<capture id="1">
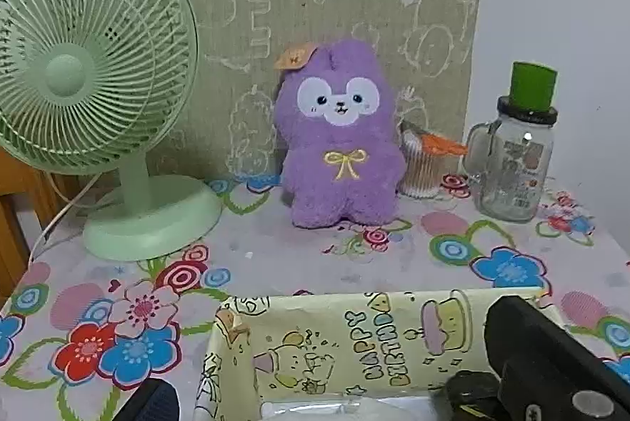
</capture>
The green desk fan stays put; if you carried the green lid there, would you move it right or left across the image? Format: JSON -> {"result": "left"}
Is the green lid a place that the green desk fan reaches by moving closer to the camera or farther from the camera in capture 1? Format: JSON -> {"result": "farther"}
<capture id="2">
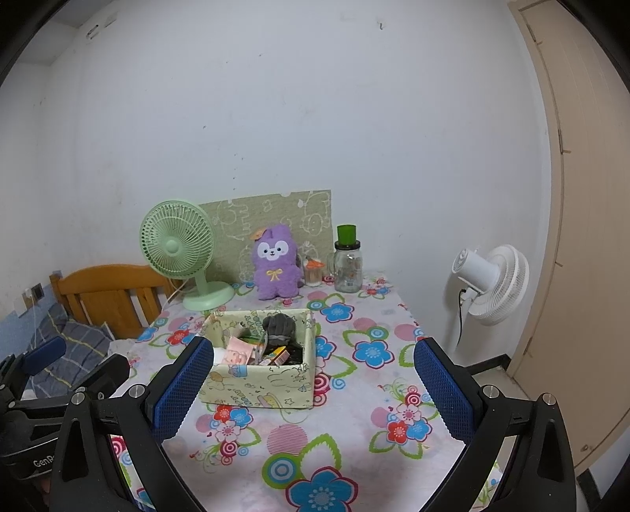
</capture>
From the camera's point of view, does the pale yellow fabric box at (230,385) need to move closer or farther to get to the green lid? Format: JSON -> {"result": "farther"}
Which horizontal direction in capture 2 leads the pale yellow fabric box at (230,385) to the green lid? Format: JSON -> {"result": "right"}
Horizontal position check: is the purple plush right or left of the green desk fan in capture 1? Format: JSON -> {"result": "right"}
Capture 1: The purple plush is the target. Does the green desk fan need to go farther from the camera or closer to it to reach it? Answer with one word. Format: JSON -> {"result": "farther"}
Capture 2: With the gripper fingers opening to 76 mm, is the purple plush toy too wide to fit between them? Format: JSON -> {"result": true}
